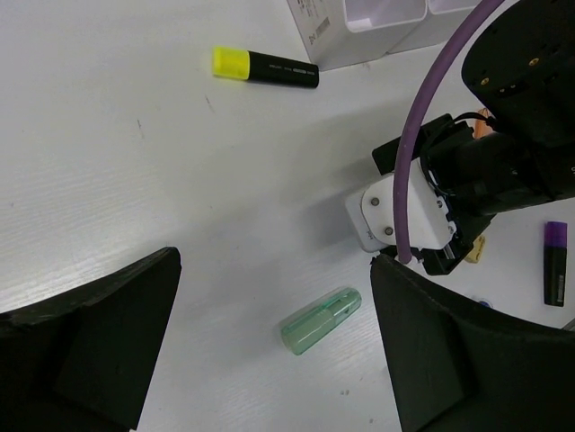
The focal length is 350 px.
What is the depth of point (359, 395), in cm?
33.6
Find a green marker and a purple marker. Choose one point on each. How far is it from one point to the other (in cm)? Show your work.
Green marker: at (321, 320), depth ≈ 32.0 cm
Purple marker: at (555, 274), depth ≈ 43.1 cm
Offset in the image plane ≈ 30.2 cm
Depth offset = 43.1 − 32.0 = 11.1 cm
Straight-line distance = √(offset in the image plane² + depth offset²) = √(30.2² + 11.1²) = 32.2 cm
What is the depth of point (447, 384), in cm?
7.7
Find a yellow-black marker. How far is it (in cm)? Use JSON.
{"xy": [265, 67], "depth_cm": 32.8}
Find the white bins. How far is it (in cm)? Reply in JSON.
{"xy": [323, 36], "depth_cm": 32.7}
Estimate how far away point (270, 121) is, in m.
0.339
